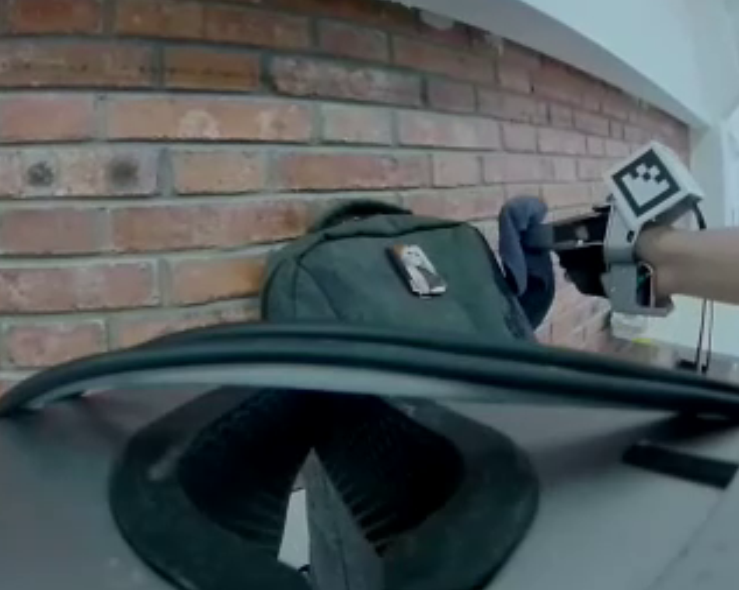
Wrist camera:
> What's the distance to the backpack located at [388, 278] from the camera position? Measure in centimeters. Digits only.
35
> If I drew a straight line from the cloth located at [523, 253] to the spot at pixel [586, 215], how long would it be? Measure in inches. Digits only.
3
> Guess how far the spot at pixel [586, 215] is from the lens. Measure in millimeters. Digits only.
356
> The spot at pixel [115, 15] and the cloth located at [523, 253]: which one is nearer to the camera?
spot at pixel [115, 15]
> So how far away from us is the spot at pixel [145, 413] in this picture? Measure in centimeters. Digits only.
8
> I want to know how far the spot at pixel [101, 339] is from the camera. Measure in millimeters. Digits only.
310
